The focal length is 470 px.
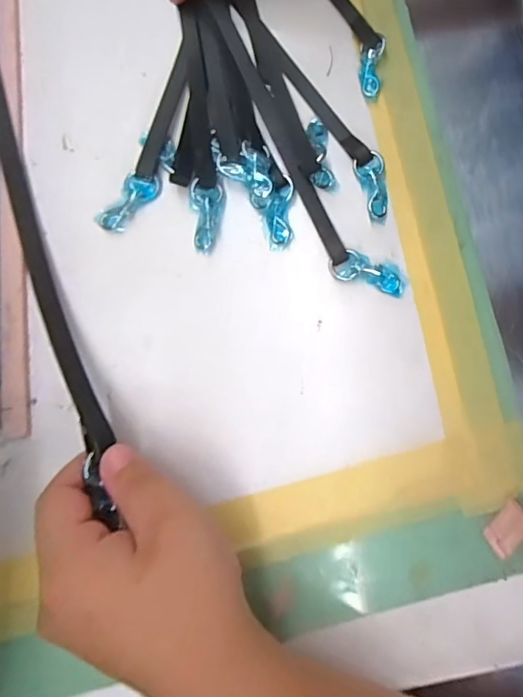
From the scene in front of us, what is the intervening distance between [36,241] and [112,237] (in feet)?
0.17

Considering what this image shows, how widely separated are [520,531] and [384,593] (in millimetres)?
90

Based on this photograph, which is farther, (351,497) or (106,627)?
(351,497)

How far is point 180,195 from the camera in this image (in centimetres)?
33.7

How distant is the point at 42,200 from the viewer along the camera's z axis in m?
0.37

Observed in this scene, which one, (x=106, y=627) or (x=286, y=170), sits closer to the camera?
(x=106, y=627)

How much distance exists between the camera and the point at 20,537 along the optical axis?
0.35 m

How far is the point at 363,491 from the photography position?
0.32 metres

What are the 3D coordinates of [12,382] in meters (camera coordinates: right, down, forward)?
(-0.156, 0.012, 0.365)

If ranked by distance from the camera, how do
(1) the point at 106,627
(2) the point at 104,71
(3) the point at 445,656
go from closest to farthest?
1. (1) the point at 106,627
2. (3) the point at 445,656
3. (2) the point at 104,71

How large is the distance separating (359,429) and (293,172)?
18.3 cm

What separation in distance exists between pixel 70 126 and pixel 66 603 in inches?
11.82

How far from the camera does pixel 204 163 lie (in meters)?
0.33

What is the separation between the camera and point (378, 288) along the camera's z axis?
0.32 m

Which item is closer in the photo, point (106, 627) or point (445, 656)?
point (106, 627)

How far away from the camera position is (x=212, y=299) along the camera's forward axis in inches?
13.60

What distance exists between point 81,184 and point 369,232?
0.707 ft

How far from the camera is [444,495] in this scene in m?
0.31

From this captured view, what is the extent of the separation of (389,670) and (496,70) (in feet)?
1.34

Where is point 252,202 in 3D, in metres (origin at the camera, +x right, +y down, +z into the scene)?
(-0.006, -0.106, 0.327)

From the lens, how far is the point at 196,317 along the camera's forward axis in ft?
1.14

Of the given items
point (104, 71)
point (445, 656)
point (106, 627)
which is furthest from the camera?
point (104, 71)

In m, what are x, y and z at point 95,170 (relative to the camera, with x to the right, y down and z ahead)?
(-0.121, -0.137, 0.360)
